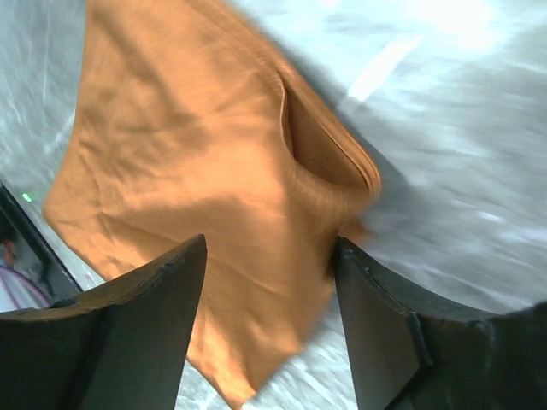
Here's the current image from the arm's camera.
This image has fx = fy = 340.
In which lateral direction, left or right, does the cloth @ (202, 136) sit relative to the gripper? left
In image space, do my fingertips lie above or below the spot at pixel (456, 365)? above
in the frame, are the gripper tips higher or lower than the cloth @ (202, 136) lower
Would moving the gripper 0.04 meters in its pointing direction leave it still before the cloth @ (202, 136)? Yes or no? yes
